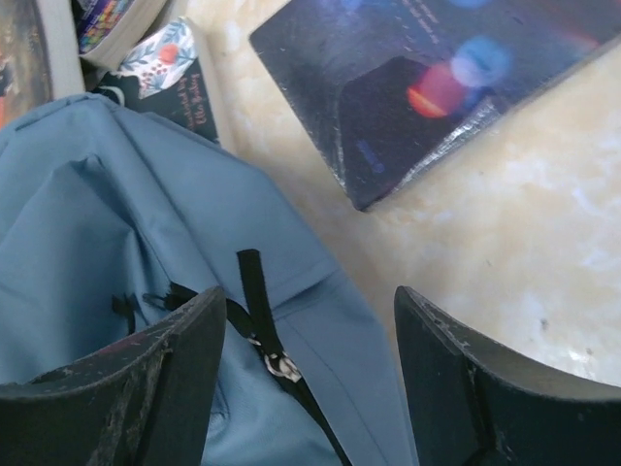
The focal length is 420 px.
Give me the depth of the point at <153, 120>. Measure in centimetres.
25.8 centimetres.
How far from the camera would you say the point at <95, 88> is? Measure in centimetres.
33.3 centimetres.
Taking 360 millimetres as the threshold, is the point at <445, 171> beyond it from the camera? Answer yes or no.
No.
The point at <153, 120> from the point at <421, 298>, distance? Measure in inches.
8.1 inches.
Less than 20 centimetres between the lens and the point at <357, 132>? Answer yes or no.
No.
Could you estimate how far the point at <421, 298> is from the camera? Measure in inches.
5.0 inches.
